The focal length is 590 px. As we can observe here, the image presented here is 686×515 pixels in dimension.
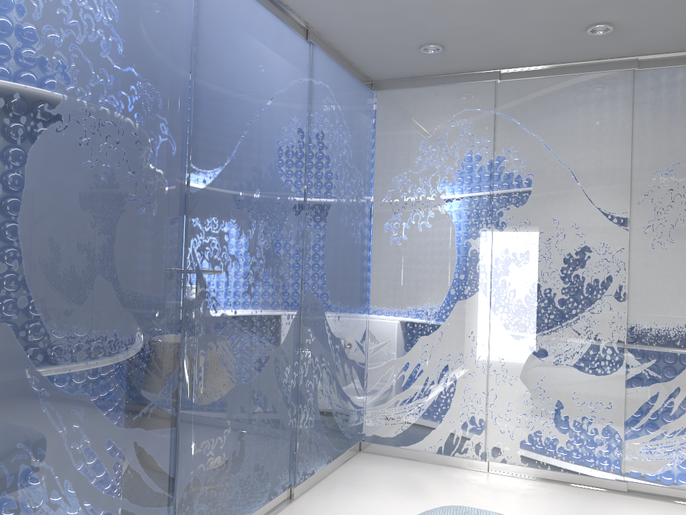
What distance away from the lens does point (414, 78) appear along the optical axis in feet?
14.1

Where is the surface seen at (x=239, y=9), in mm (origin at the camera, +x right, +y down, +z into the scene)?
(-494, -1182, 2837)

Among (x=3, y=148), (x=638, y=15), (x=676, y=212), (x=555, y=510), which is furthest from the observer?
(x=676, y=212)

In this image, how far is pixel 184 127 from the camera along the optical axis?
2520 mm

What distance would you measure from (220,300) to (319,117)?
1.43 metres

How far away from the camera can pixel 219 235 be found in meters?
2.73

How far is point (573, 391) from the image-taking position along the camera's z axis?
3860mm

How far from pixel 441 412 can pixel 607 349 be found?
117 cm

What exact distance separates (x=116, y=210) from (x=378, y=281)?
97.8 inches

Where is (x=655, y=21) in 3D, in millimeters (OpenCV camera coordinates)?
(1699, -1284, 3230)

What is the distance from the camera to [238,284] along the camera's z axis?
289 cm

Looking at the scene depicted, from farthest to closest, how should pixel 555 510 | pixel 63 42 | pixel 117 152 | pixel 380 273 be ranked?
pixel 380 273 → pixel 555 510 → pixel 117 152 → pixel 63 42

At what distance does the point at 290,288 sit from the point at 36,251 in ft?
5.47

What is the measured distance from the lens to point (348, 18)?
10.9 ft

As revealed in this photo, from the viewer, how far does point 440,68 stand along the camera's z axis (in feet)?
13.5

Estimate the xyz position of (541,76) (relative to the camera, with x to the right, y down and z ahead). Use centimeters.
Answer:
(133, -121, 399)

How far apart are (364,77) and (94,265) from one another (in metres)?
2.76

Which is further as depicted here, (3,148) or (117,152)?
(117,152)

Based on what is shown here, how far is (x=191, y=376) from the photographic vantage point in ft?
8.42

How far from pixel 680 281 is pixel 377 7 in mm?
2459

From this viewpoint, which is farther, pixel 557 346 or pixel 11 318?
pixel 557 346

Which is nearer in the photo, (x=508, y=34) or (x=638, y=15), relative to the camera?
(x=638, y=15)

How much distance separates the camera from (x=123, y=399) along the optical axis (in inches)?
87.8
